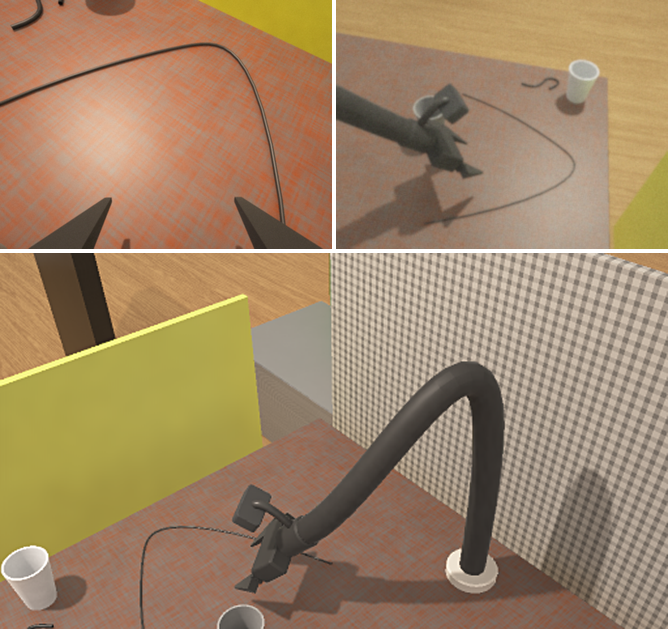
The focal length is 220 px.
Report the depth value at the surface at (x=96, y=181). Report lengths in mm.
I'd estimate 196mm.
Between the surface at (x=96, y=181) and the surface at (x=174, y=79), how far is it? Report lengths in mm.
About 148mm.
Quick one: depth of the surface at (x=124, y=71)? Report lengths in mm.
About 265mm.
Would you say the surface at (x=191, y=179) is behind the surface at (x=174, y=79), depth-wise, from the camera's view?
no
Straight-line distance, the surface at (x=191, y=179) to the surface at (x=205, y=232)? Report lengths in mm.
~46mm
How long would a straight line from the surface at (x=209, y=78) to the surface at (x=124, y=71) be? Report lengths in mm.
The distance is about 106mm.
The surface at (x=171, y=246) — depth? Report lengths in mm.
Somewhere near 174mm.
